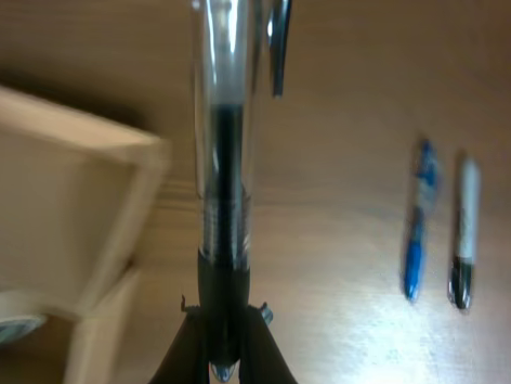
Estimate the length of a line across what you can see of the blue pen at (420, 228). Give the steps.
Physical span ≈ 14.3 cm
Opposite edges: (412, 301), (431, 146)
Span in the image = √((431 - 412)² + (301 - 146)²) = 156 px
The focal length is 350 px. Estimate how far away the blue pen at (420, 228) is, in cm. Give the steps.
Depth = focal length × physical span / span in the image = 350 × 14.3 / 156 = 32.1 cm
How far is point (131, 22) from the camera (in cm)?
30.6
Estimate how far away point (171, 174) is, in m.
0.326
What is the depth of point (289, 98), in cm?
30.6
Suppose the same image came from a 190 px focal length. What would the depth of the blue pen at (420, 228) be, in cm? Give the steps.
Depth = focal length × physical span / span in the image = 190 × 14.3 / 156 = 17.4 cm
